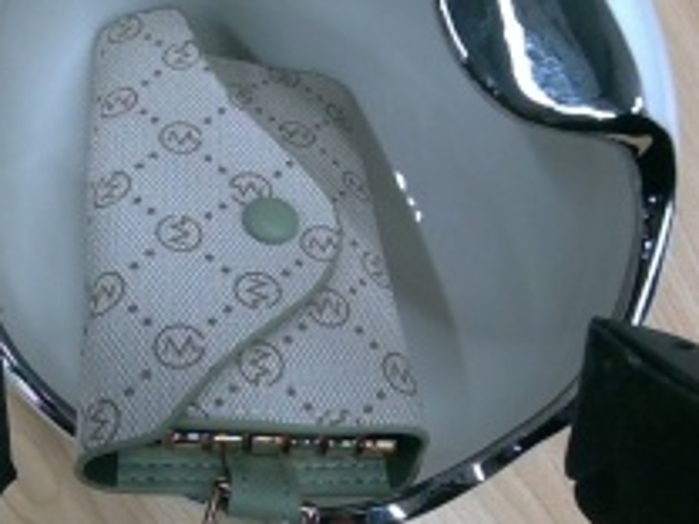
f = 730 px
Tell me the distance between the camera and the key pouch @ (236, 300).
(a) 0.111 m
(b) 0.060 m
(c) 0.033 m
a
What depth does the camera see the point at (38, 146) at?
(a) 0.140 m
(b) 0.034 m
(c) 0.068 m
a
How far does the camera sit from the white dish @ (18, 58)?
(a) 0.301 m
(b) 0.138 m
(c) 0.029 m
(d) 0.063 m
b
